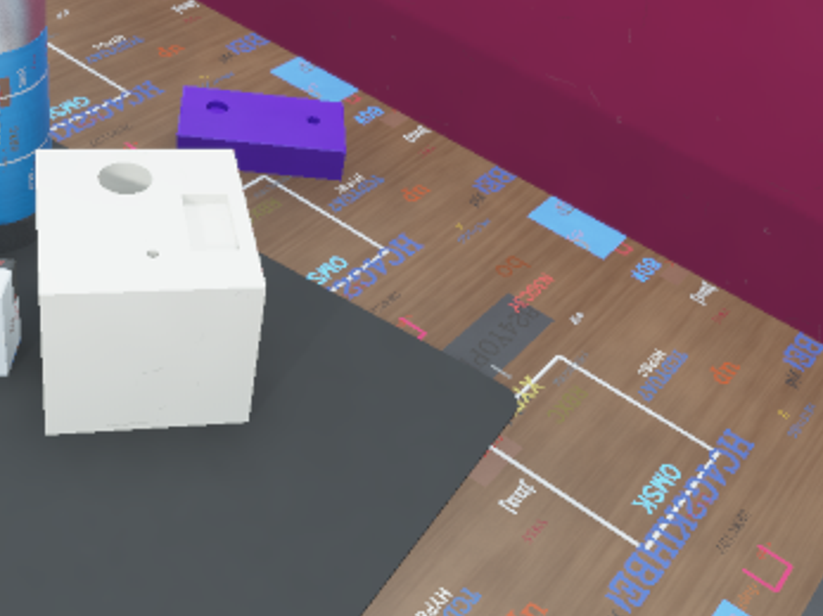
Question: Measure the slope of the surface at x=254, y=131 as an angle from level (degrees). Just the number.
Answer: 2

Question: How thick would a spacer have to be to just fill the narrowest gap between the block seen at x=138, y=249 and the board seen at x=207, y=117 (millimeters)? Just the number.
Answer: 82

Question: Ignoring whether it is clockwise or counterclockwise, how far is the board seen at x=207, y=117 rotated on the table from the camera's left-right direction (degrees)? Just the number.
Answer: 4

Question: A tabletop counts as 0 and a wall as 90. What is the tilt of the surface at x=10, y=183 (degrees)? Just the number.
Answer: 90

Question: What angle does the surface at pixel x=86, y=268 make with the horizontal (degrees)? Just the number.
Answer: 0

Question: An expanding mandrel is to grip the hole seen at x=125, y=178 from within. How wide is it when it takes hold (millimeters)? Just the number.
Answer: 19

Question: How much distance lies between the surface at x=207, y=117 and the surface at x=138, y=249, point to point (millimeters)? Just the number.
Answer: 171

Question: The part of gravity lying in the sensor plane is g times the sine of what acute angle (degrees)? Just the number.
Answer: 49

